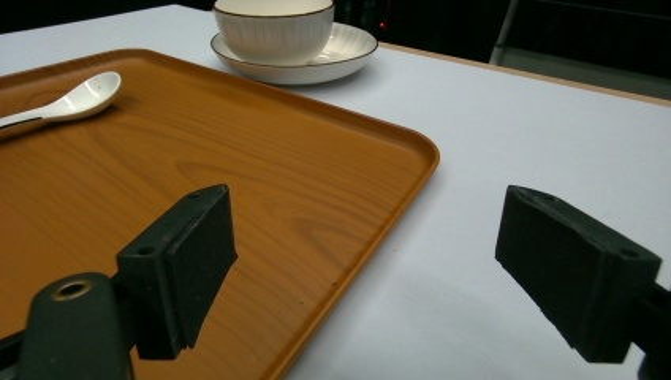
Q1. Camera-to-point at 241,279 range?
A1. 6.4 inches.

Q2. Seen from the camera, which is farther off, the point at 643,230 or the point at 291,68?
A2. The point at 291,68.

Q3. The point at 594,67: less than 22 inches from camera? Return a boolean.
A3. False

Q4. what depth is the point at 410,116 at
A4. 11.9 inches.

Q5. Along the viewing direction, how far away is the point at 619,75?
A5. 51.8 inches.

Q6. For this image, determine the depth of the point at 257,148.
A6. 9.9 inches.

Q7. distance from the point at 594,67 to the point at 291,68?
A7. 60.2 inches.

